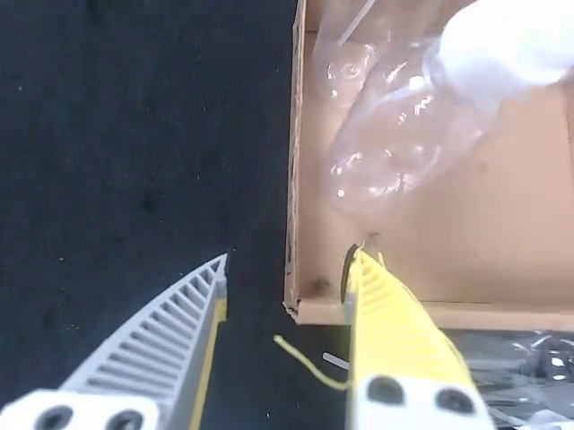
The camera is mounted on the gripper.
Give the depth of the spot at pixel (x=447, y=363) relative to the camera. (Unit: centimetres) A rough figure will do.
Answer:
9 cm.
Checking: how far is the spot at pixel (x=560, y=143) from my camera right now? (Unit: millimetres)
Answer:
219 mm.
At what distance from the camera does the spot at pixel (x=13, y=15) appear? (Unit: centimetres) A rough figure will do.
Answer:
21 cm.
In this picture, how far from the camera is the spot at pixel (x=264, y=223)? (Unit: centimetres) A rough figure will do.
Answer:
20 cm.
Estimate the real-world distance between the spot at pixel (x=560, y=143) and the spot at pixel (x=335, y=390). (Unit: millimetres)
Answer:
175 mm.
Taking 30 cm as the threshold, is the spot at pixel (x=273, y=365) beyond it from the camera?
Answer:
No.
